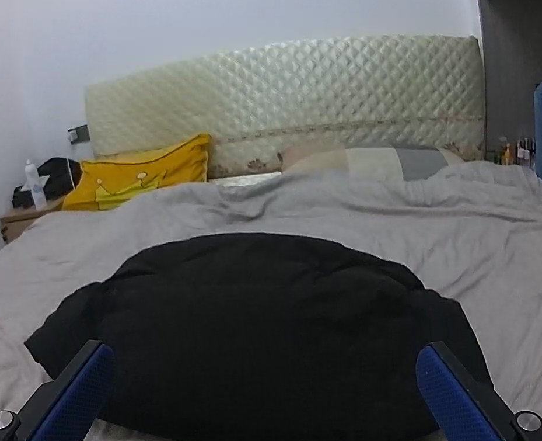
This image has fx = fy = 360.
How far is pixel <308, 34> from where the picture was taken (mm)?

1290mm.

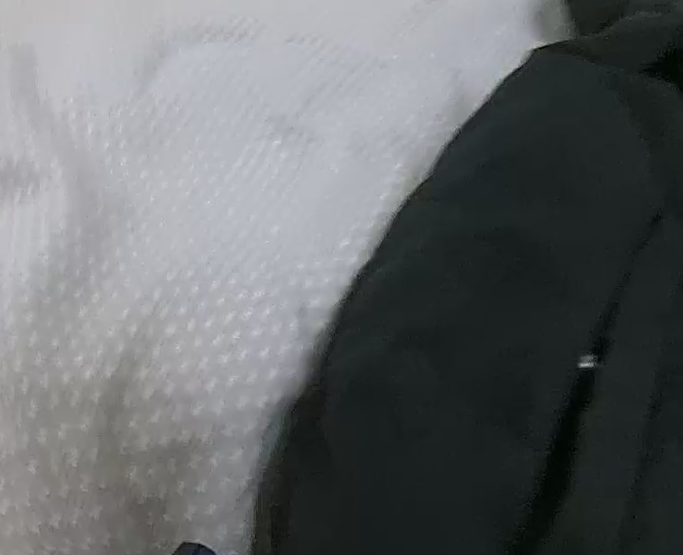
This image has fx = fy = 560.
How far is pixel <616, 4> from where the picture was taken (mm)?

261mm.

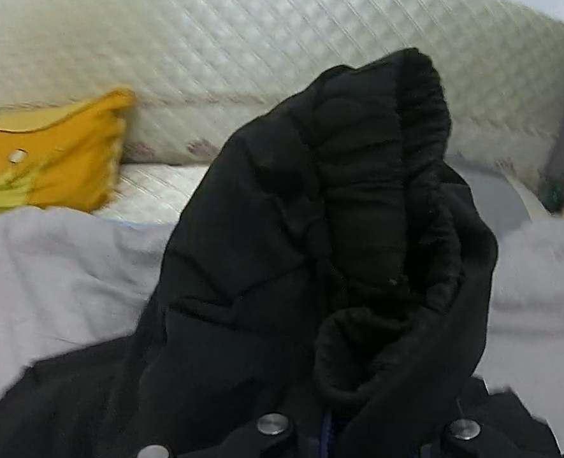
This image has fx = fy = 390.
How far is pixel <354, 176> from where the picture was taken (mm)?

105mm.

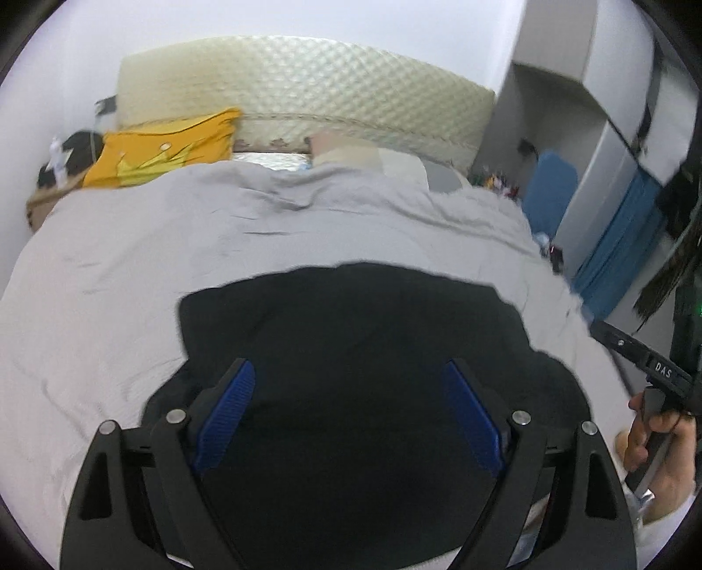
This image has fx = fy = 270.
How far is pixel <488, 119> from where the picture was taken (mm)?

1005mm.

